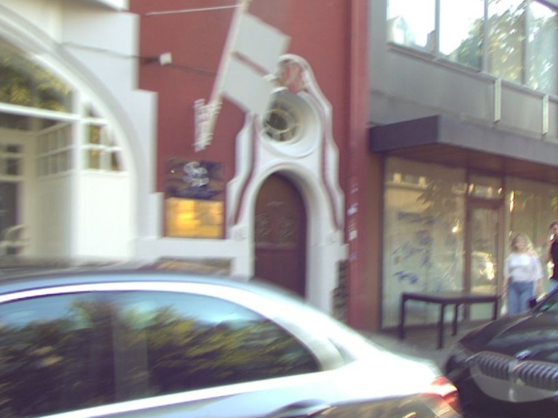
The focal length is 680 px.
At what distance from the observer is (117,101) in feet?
24.9

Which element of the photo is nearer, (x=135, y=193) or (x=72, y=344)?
(x=72, y=344)

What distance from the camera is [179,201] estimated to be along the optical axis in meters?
7.92

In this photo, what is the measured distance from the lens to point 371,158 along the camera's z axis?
10261mm

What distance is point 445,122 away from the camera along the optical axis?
9.24 m

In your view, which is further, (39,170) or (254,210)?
(254,210)

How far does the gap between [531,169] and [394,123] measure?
12.7ft

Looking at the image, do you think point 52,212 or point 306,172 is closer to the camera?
point 52,212

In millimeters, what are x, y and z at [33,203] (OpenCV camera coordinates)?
(-2949, -56, 8194)

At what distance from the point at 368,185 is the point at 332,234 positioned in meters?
1.11

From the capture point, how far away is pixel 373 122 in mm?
10244

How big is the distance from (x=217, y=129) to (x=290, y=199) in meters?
1.62

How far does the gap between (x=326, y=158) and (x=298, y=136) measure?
0.49 m

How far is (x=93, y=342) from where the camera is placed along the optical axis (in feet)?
11.8

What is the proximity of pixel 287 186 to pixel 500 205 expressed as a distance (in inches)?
196

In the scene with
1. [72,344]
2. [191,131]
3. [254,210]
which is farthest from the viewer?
[254,210]

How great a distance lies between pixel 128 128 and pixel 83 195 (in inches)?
36.5

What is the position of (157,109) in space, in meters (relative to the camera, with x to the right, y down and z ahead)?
(-1.40, -1.09, 7.88)

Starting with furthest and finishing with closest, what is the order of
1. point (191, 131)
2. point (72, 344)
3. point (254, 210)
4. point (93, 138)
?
1. point (254, 210)
2. point (191, 131)
3. point (93, 138)
4. point (72, 344)

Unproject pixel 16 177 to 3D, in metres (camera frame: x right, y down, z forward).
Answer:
(-3.11, -0.35, 8.09)

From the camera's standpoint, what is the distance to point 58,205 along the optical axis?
303 inches

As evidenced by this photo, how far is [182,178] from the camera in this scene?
26.3ft

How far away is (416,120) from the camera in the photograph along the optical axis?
9539 millimetres
